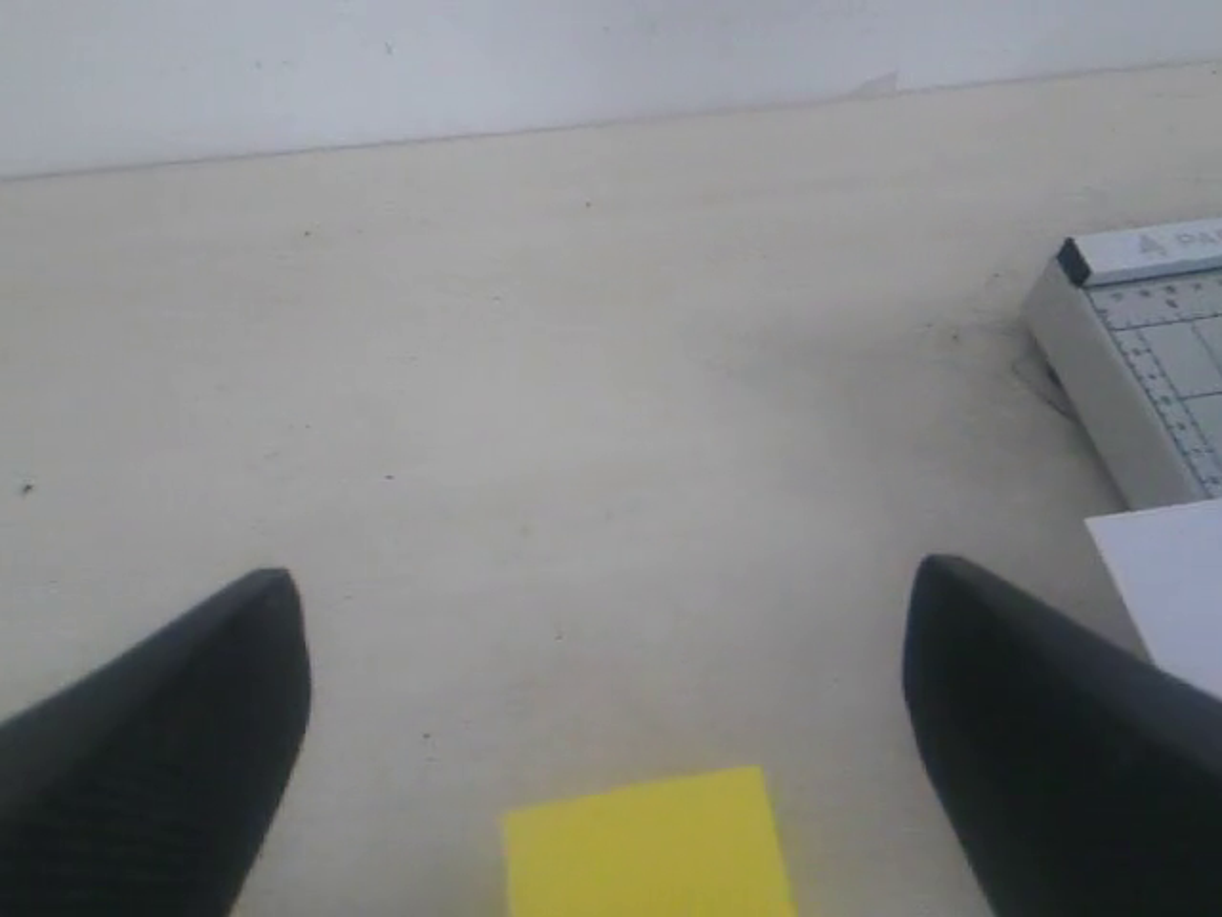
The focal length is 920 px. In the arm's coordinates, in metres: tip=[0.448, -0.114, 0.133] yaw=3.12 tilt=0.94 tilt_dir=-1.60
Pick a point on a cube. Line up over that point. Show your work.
Cube: pixel (650, 853)
Spot straight below the gripper: (574, 799)
Offset right in the image ≈ 0.017 m
Offset up in the image ≈ -0.011 m
Image right, in the arm's axes = (cos(yaw), sin(yaw)) = (cos(3.12), sin(3.12)) = (-1.000, 0.022)
Image up, in the arm's axes = (-sin(yaw), cos(yaw)) = (-0.022, -1.000)
Move = offset right × image right + offset up × image up = 0.017 × (-1.000, 0.022) + (-0.011) × (-0.022, -1.000) = (-0.017, 0.011) m
Target = tip + move = (0.448, -0.114) + (-0.017, 0.011) = (0.431, -0.103) m
Distance to move = √((-0.017)² + 0.011²) = 0.02025 m
Lined up to begin with (within 0.02 m)? 0.02025 ≥ 0.02, so no
